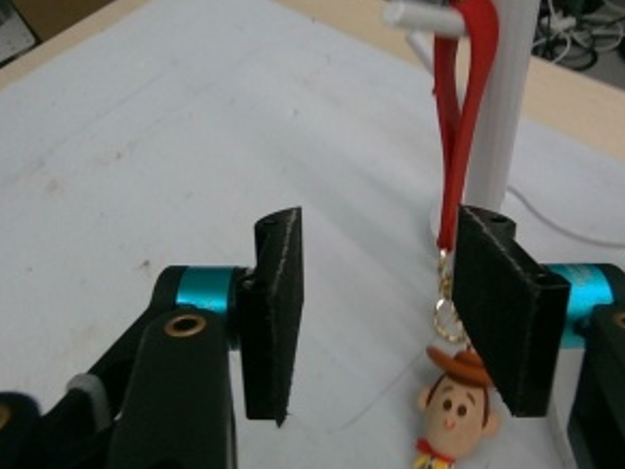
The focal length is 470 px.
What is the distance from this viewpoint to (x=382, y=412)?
0.730 feet

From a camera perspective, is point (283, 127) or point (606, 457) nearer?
point (606, 457)

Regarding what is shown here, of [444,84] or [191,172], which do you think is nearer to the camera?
[444,84]

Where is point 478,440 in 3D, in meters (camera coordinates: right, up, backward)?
(0.071, -0.087, -0.195)

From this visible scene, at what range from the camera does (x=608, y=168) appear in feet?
0.887

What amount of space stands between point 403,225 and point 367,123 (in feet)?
0.307

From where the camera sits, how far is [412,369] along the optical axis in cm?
23.1

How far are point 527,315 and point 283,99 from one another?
1.053ft

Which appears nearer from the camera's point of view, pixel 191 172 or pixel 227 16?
pixel 191 172

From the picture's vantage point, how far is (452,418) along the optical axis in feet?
0.637

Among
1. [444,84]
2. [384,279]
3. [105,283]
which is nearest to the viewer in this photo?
[444,84]

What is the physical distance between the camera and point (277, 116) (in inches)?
14.06

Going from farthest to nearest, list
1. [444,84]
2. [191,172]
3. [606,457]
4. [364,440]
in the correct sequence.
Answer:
[191,172], [364,440], [444,84], [606,457]

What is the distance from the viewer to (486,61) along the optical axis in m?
0.158

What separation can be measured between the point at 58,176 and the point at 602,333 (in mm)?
397

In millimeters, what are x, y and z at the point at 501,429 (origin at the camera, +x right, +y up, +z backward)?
(86, -88, -207)

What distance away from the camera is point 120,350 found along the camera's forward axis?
0.239ft

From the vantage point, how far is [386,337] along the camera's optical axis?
243mm

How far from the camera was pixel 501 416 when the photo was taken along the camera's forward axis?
210 mm

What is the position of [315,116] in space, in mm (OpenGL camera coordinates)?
(3, 88, -348)

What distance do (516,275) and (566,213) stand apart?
0.210 m

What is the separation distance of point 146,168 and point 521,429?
0.985 feet

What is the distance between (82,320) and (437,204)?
0.745 ft
